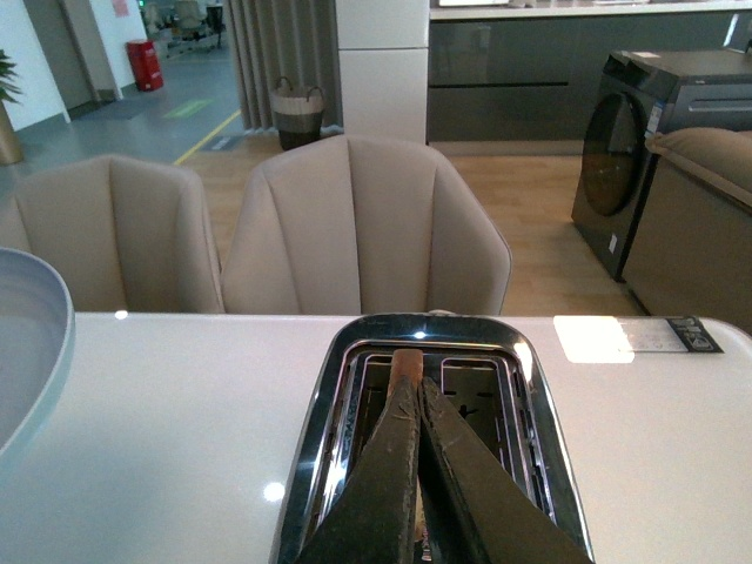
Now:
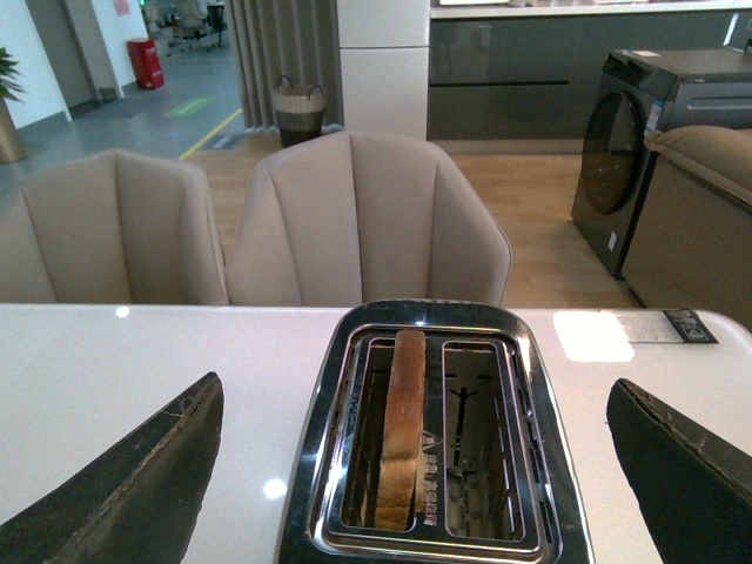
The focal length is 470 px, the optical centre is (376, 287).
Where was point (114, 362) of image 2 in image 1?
[107, 372]
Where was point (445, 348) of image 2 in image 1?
[444, 365]
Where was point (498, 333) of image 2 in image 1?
[499, 349]
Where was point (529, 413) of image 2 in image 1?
[531, 434]
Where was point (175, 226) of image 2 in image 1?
[171, 232]
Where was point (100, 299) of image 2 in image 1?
[95, 305]
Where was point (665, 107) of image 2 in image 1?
[666, 109]
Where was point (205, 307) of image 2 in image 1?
[200, 315]
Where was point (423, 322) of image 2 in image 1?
[421, 337]
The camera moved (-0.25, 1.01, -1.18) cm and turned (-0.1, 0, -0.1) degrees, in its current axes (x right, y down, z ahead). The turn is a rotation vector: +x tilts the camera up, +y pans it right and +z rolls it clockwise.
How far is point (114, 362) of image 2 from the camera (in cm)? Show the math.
In image 1: (107, 372)
Lens distortion: small
Without the rotation = (107, 372) rotated by (0.1, 0, 0.1) degrees = (107, 371)
Disparity in y = 371 - 362 = 9 px, too small to triangulate
Depth by eye ≈ 63.4 cm
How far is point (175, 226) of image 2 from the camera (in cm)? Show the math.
In image 1: (171, 232)
Lens distortion: small
Without the rotation = (171, 232) rotated by (0.1, 0, 0.1) degrees = (171, 231)
Disparity in y = 231 - 226 = 5 px, too small to triangulate
Depth by eye ≈ 80.1 cm
